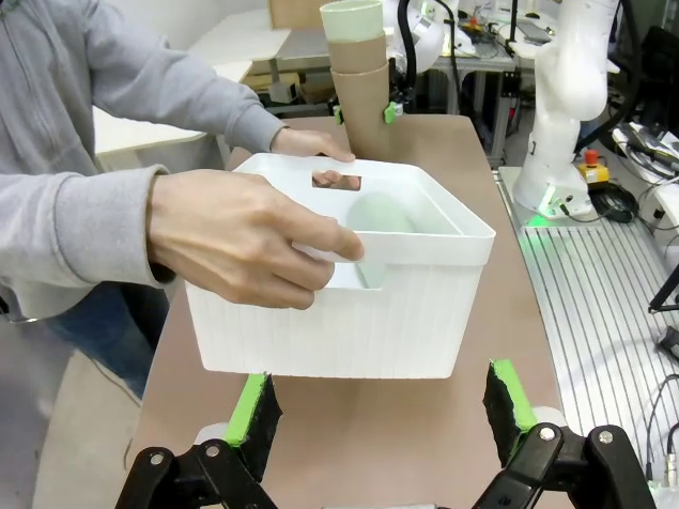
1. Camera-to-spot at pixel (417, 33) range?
601 millimetres
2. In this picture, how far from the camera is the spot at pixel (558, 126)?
731 millimetres
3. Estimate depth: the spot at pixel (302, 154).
566 millimetres
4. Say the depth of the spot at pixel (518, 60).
1664 millimetres
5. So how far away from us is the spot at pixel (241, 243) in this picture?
211 millimetres
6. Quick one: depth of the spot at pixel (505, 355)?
510 millimetres
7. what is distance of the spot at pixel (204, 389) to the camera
512 millimetres
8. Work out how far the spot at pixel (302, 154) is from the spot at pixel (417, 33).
311 millimetres
